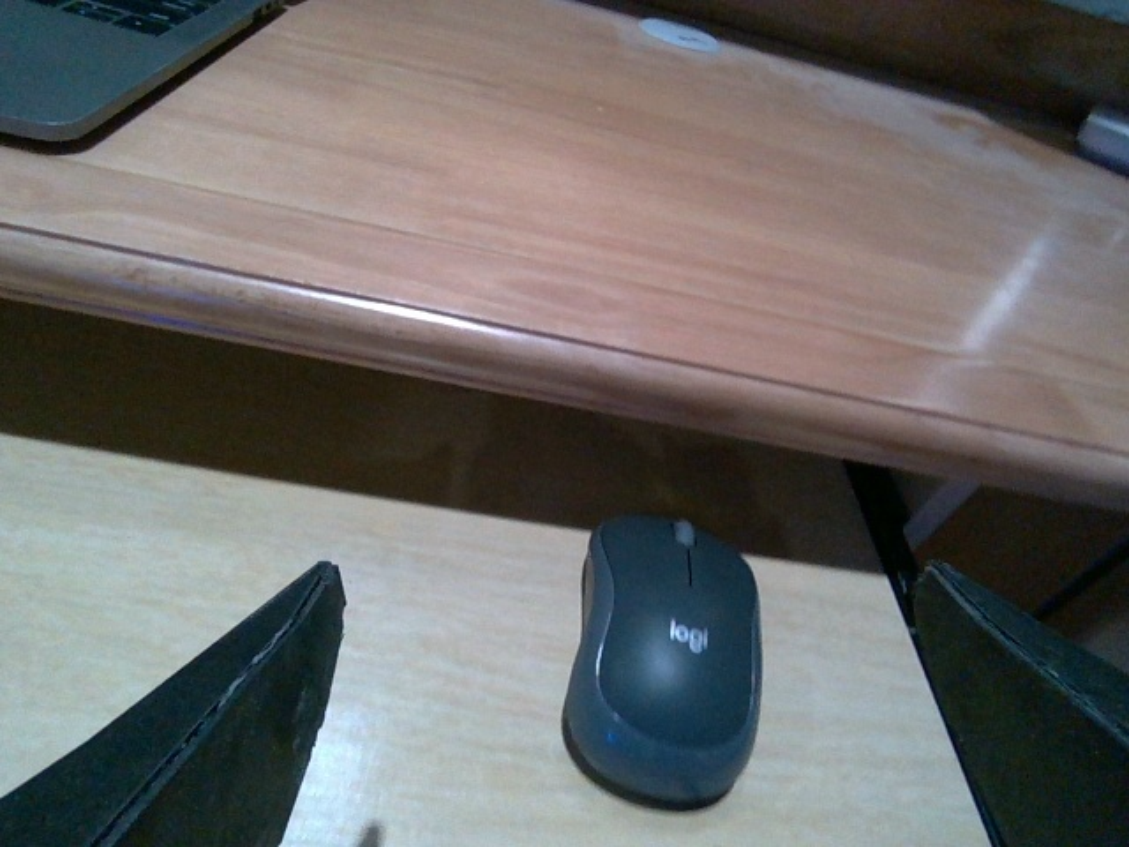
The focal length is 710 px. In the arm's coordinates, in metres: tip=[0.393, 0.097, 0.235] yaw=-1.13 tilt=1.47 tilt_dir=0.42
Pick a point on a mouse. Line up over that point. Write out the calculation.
Mouse: at (667, 660)
Going straight down, the gripper lands at: (561, 740)
Offset right in the image ≈ 0.037 m
Offset up in the image ≈ 0.050 m
Image right, in the arm's axes = (cos(yaw), sin(yaw)) = (cos(-1.13), sin(-1.13)) = (0.427, -0.904)
Image up, in the arm's axes = (-sin(yaw), cos(yaw)) = (0.904, 0.427)
Move = offset right × image right + offset up × image up = 0.037 × (0.427, -0.904) + 0.050 × (0.904, 0.427) = (0.061, -0.012) m
New position = tip + move = (0.393, 0.097) + (0.061, -0.012) = (0.454, 0.085) m
Distance to move = √(0.061² + (-0.012)²) = 0.062 m
Lined up already (within 0.02 m)? 0.062 ≥ 0.02, so no
